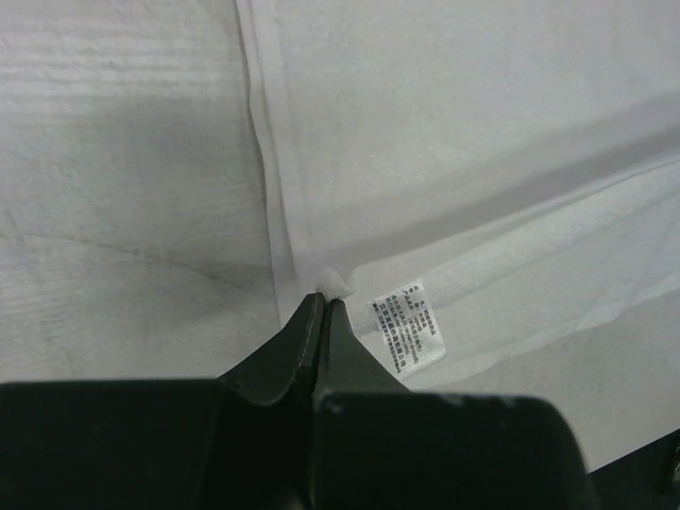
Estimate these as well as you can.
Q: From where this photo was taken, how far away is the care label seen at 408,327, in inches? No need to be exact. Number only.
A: 9
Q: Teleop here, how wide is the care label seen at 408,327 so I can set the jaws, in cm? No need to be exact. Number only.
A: 3
